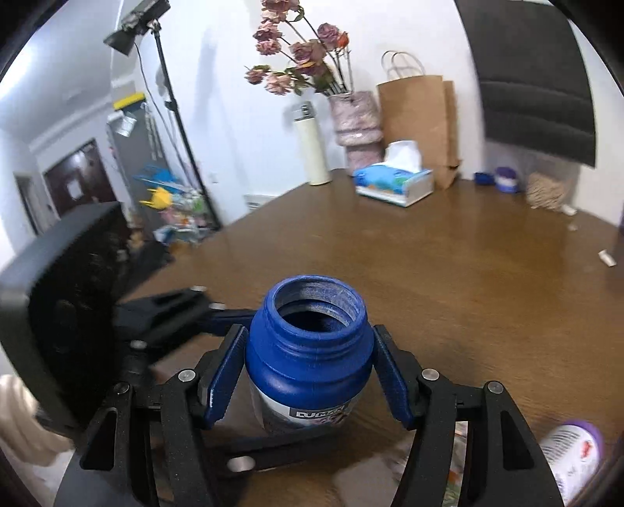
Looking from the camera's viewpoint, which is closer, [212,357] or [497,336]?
[212,357]

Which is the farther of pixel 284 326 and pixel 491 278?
pixel 491 278

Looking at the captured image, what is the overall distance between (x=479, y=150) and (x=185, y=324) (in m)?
0.665

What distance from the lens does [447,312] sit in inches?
8.34

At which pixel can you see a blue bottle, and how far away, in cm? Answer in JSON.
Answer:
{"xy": [308, 351], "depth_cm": 8.3}

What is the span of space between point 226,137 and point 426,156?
1.135m

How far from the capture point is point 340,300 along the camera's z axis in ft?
0.354

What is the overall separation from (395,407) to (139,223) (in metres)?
3.786

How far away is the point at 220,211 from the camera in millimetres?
1793

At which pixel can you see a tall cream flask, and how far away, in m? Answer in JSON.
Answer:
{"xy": [312, 148], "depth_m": 0.589}

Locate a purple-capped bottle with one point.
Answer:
[573, 456]

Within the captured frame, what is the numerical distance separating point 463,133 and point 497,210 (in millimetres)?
245

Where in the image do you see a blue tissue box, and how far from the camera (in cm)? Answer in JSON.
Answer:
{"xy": [394, 183], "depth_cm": 40.6}

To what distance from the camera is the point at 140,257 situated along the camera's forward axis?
93.1cm

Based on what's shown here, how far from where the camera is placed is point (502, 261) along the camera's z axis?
9.47 inches

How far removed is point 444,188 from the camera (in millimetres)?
455

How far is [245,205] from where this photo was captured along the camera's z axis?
1.449 meters

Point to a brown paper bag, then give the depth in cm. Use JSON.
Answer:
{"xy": [417, 117], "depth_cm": 43.5}

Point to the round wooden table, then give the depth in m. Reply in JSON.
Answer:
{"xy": [449, 273], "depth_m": 0.254}

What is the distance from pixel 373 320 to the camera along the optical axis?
0.764 feet

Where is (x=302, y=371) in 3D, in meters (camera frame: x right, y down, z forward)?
(-0.002, 0.041, 0.085)

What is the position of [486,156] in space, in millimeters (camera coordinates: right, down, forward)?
(441, -269, 423)

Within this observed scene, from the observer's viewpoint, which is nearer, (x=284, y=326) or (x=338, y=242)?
(x=284, y=326)
